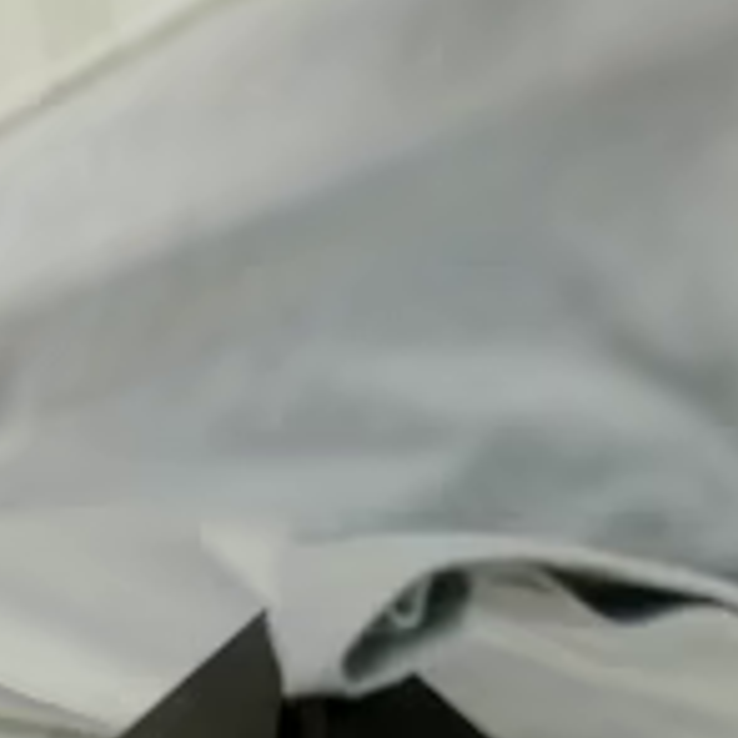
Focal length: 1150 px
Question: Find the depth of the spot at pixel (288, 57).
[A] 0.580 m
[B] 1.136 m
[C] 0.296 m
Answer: C

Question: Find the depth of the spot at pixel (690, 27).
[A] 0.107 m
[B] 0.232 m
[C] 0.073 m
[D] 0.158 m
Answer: B

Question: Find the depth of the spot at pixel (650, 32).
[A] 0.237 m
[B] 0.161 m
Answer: A

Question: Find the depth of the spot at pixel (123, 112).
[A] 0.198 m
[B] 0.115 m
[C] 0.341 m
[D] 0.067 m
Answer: C

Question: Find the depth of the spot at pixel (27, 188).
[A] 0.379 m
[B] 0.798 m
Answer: A

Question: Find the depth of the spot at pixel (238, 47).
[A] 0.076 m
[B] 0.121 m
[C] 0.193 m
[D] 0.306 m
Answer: D

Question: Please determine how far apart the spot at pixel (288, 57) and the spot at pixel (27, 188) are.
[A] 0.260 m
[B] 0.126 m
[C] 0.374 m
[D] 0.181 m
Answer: B

